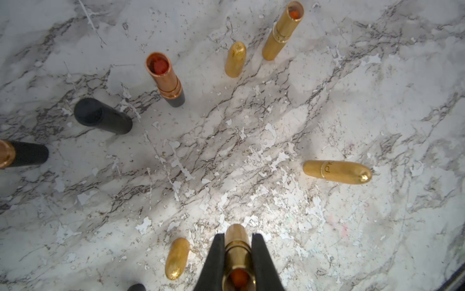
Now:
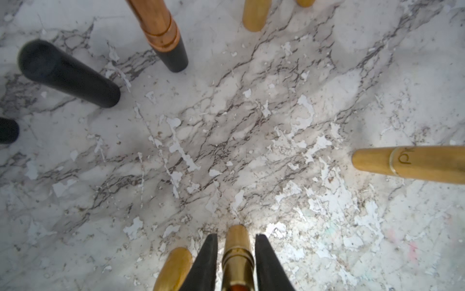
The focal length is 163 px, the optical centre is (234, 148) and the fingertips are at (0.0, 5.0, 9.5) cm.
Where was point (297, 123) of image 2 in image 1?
[265, 143]
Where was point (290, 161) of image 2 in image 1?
[260, 171]
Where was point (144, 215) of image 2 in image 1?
[152, 215]
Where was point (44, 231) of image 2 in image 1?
[70, 232]
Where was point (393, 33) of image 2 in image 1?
[329, 80]
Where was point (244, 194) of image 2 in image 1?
[227, 196]
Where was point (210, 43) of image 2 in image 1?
[201, 85]
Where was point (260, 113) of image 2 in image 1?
[238, 136]
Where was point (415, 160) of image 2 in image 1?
[332, 170]
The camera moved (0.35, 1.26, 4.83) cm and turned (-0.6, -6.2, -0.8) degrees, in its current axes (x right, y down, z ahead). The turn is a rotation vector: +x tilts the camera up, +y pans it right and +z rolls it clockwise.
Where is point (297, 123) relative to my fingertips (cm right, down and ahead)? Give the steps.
In image 1: (265, 143)
Lens distortion: small, but non-square pixels can throw off triangulation
Depth: about 13.4 cm
Right of the camera: about 5.1 cm
Down from the camera: about -1.9 cm
Offset = (right, down, depth) - fingertips = (5.1, -1.9, 13.4) - (0.0, 5.0, 9.5) = (5.1, -6.9, 3.9) cm
Between the fingers? no
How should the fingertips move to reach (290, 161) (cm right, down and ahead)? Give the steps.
In image 1: (260, 171)
Lens distortion: small
Corrected for the turn = (260, 171) rotated by (0.6, 6.2, 0.8) degrees = (278, 170)
Parallax in x = 278 - 290 = -12 px
Pixels from centre = 278 - 234 = 44 px
Depth = (focal length * move right - pixels from centre * move ahead) / parallax = (163 * 0.35 - 44 * 4.83) / (-12) = (57.05 - 212.52) / (-12) = -155.47 / (-12) = 13.0 cm
Right of the camera = (x - centre x) * depth / focal length = (290 - 234) * 13.0 / 163 = 4.5 cm
Down from the camera = (y - centre y) * depth / focal length = (161 - 148) * 13.0 / 163 = 1.0 cm
Offset = (right, down, depth) - fingertips = (4.5, 1.0, 13.0) - (0.0, 5.0, 9.5) = (4.5, -4.0, 3.5) cm
Between the fingers? no
